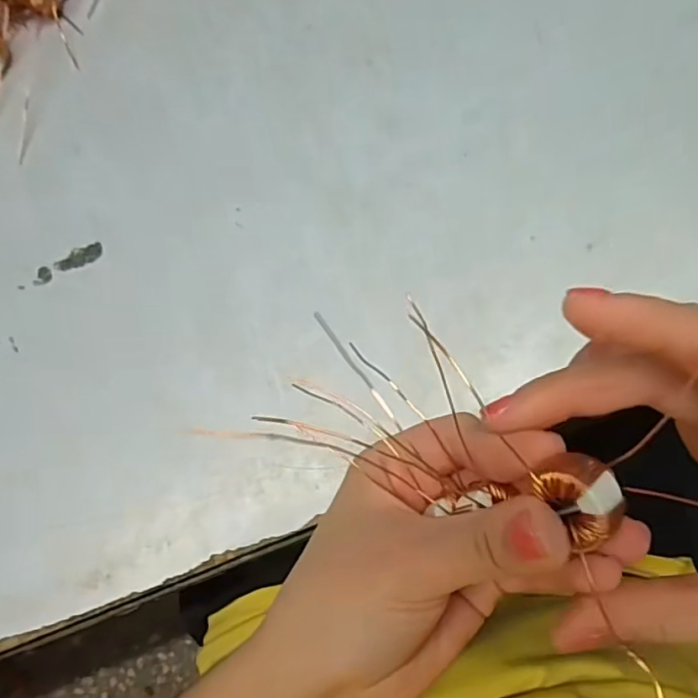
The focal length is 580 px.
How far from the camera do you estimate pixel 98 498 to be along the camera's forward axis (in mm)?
251

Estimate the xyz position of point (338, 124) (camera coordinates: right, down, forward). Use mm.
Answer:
(-3, -97, 275)

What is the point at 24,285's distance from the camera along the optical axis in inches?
10.95

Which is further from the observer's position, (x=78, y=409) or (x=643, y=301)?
(x=78, y=409)

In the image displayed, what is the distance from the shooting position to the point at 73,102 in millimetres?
295

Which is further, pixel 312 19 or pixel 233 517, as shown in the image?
pixel 312 19

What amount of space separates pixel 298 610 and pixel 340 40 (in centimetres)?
24.5

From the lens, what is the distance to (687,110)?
251 mm

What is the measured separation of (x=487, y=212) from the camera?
0.256 m

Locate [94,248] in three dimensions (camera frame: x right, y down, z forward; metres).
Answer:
(-0.112, -0.043, 0.277)

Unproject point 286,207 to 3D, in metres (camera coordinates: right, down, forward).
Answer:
(-0.026, -0.060, 0.268)

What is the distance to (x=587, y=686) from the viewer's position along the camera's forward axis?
9.84 inches

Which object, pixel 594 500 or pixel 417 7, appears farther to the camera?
pixel 417 7

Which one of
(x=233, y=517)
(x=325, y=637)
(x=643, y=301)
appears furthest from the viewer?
(x=233, y=517)

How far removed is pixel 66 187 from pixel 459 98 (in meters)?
0.181

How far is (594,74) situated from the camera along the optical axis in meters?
0.260

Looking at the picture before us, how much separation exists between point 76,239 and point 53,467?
0.102m

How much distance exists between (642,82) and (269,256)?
0.575 ft

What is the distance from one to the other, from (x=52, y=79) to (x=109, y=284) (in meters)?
0.101

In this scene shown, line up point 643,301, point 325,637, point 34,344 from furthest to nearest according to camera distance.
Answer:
1. point 34,344
2. point 325,637
3. point 643,301

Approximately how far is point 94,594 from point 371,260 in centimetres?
18.1

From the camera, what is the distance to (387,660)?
0.169 meters

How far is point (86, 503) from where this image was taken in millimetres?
251
